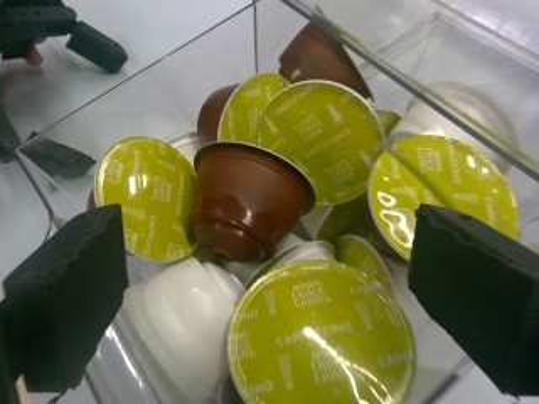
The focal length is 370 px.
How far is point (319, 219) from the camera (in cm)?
16.3
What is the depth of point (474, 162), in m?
0.133
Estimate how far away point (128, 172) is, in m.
0.141
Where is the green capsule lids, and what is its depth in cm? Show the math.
Position in the image: (320, 342)
Opposite edges: (229, 331), (410, 331)
Size in pixels = 410 - 229 = 181 px
Physical size ~ 5.2 cm
Depth = focal length * physical size / size in pixels = 370 * 5.2 / 181 = 10.6 cm
